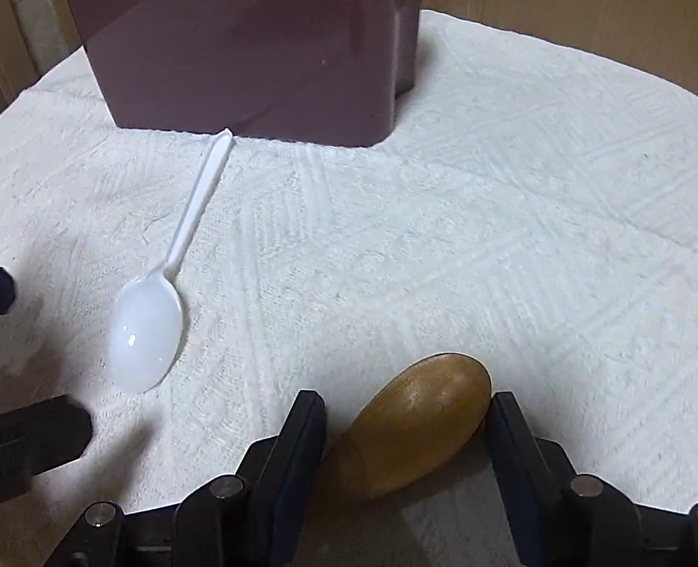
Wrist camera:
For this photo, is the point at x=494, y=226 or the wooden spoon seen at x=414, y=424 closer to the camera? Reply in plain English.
I'd say the wooden spoon seen at x=414, y=424.
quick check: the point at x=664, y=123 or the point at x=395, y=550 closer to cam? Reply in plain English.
The point at x=395, y=550 is the nearer one.
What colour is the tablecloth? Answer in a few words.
White
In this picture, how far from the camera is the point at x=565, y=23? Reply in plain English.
23.6 cm, roughly.
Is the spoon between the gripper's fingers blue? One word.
Brown
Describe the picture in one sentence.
A black gripper is around a brown wooden spoon on a cloth-covered table, with a white spoon and a dark purplish container nearby.
